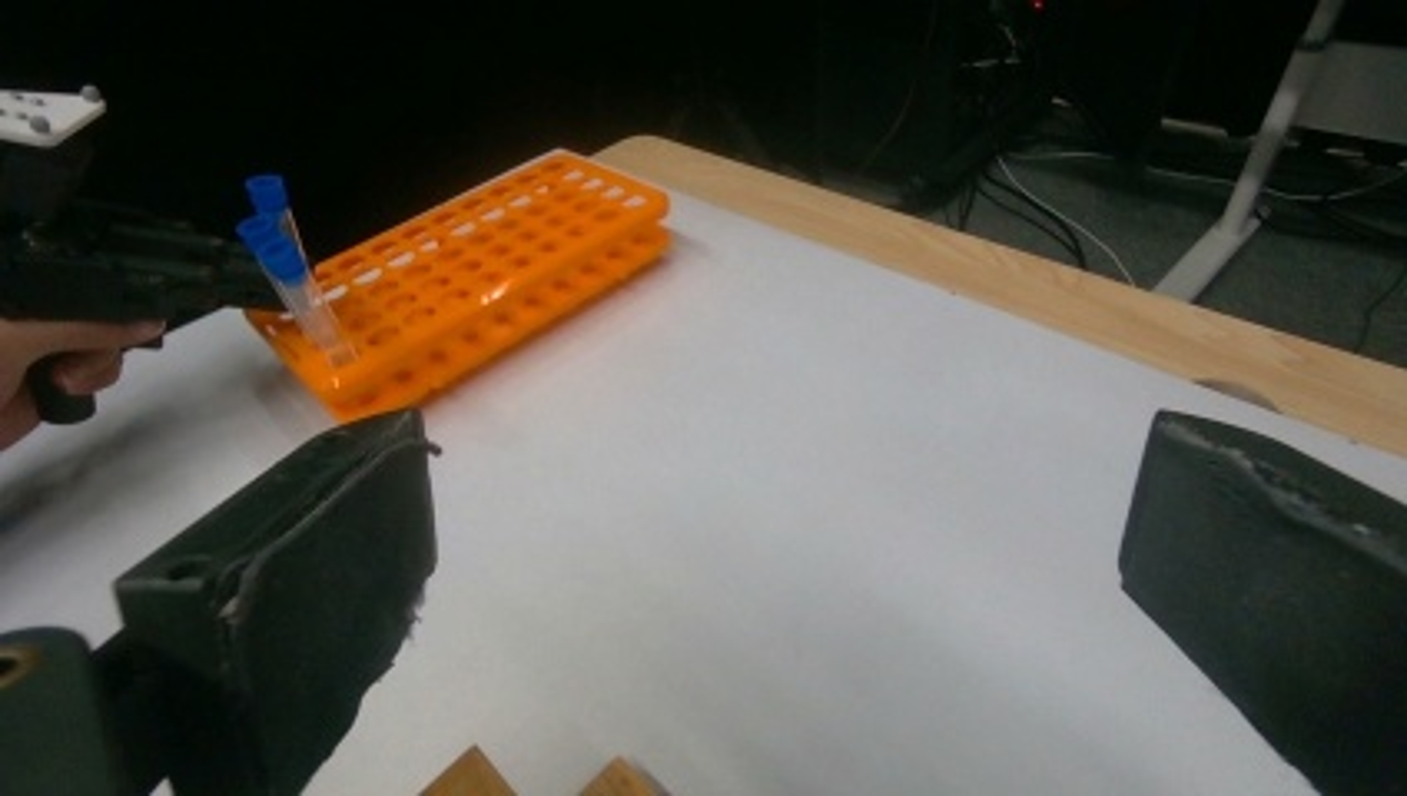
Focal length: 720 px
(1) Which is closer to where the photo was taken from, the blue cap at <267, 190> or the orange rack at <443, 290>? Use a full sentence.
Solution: Comparing the blue cap at <267, 190> with the orange rack at <443, 290>, the nearer to the camera is the blue cap.
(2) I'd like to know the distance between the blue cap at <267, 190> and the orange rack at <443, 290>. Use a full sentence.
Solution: A straight line from the blue cap at <267, 190> to the orange rack at <443, 290> would be 10.0 centimeters long.
